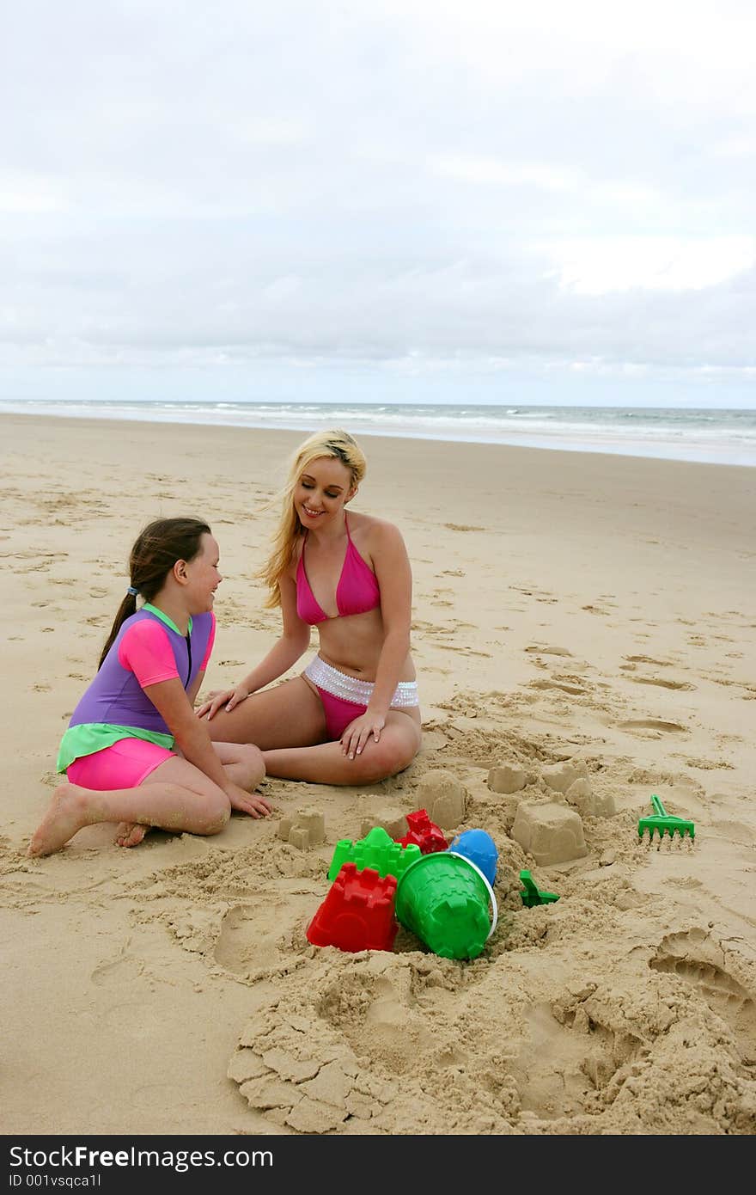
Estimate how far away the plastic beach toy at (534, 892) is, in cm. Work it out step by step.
Edges: (520, 871), (556, 901)
Physical span ≈ 13.0 cm
Span in pixels = √((556 − 520)² + (901 − 871)²) = 47 px
Focal length ≈ 910 px
Depth = focal length × physical span / span in pixels = 910 × 13.0 / 47 = 251.7 cm
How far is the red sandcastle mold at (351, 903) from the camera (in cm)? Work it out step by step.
Edges: (306, 930), (397, 930)
Physical span ≈ 21.7 cm
Span in pixels = 397 − 306 = 91 px
Depth = focal length × physical span / span in pixels = 910 × 21.7 / 91 = 217.0 cm
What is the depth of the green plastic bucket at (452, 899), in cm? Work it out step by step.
Edges: (447, 850), (447, 959)
Physical span ≈ 26.1 cm
Span in pixels = 959 − 850 = 109 px
Depth = focal length × physical span / span in pixels = 910 × 26.1 / 109 = 217.9 cm
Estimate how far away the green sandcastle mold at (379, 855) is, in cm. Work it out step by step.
Edges: (332, 856), (421, 855)
Physical span ≈ 23.2 cm
Span in pixels = √((421 − 332)² + (856 − 855)²) = 89 px
Depth = focal length × physical span / span in pixels = 910 × 23.2 / 89 = 237.2 cm
